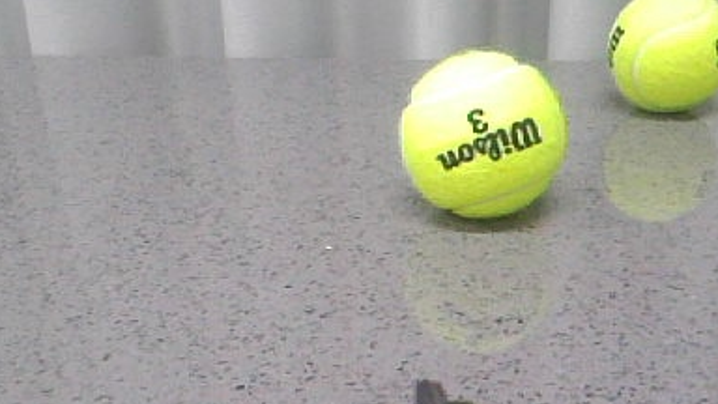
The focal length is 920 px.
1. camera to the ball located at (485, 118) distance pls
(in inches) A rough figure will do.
Around 14 inches.
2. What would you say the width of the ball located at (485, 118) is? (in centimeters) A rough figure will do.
About 6 centimeters.
